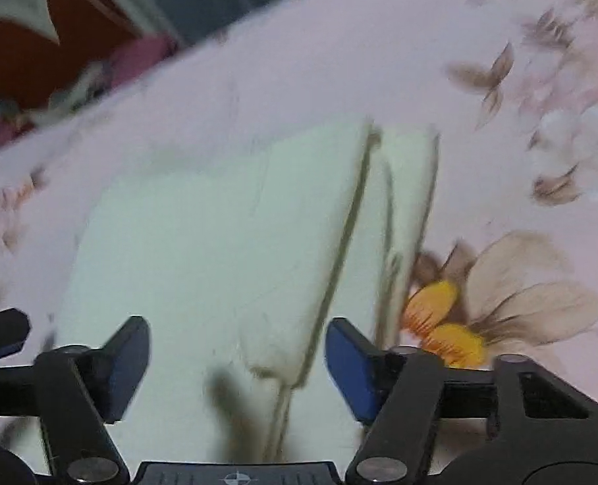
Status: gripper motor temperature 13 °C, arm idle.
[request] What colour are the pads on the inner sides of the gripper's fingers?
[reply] The pads are dark blue.
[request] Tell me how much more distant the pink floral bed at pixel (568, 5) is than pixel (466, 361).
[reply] approx. 0.077 m
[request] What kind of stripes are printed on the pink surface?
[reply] No stripes; it has a floral print.
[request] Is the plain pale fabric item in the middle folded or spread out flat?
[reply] Folded
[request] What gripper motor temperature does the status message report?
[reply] The gripper motor temperature is reported as 13 °C.
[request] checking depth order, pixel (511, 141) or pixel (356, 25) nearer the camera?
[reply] pixel (511, 141)
